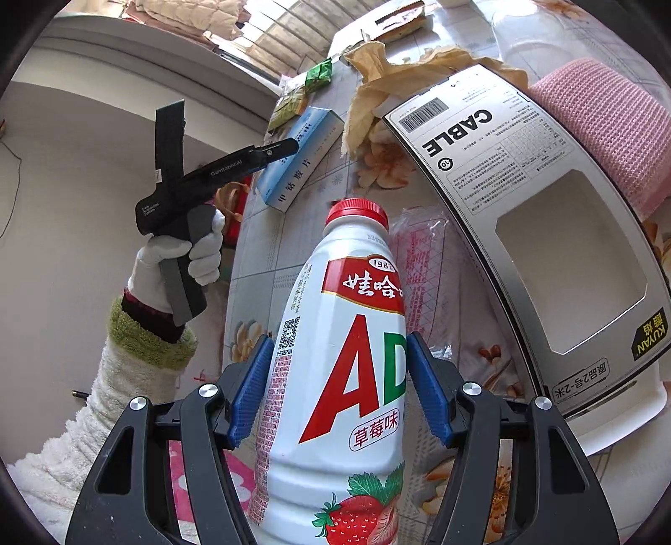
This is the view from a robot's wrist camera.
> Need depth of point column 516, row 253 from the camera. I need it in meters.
approximately 0.097 m
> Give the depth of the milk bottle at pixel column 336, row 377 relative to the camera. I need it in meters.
approximately 0.085 m
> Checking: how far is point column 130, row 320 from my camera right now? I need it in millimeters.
approximately 209 mm
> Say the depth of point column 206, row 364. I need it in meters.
approximately 1.390 m
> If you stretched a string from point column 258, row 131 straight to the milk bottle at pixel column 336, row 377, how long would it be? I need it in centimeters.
approximately 138.7 cm
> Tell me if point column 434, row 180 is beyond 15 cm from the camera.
no
